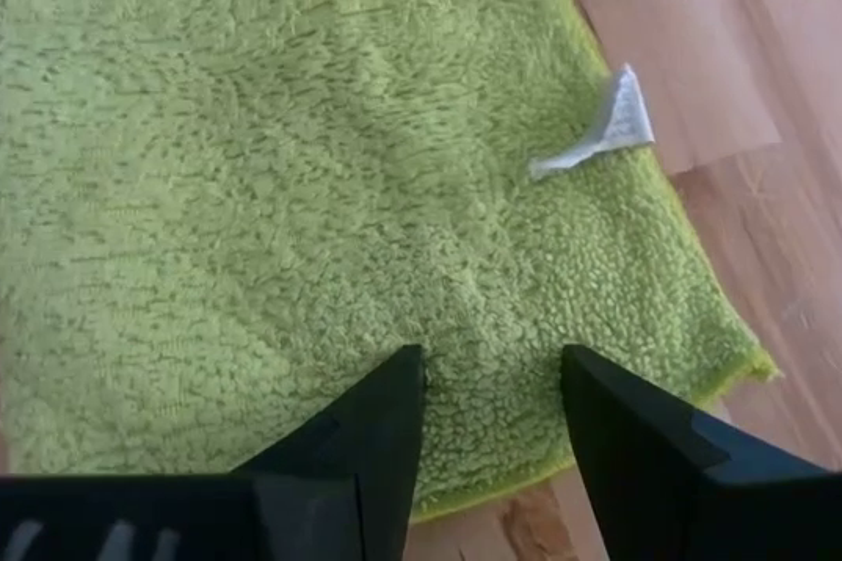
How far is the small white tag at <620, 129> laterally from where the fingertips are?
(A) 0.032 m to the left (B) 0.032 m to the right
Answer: B
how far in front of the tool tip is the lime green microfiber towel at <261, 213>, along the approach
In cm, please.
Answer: 1.5 cm
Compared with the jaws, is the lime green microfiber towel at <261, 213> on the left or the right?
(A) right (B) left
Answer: B
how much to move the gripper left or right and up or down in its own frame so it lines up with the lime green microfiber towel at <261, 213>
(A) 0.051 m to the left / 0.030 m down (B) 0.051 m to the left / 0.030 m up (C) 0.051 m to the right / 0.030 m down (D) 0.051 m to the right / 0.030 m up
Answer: B
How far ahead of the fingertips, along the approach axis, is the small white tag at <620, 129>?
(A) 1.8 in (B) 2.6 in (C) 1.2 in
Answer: C
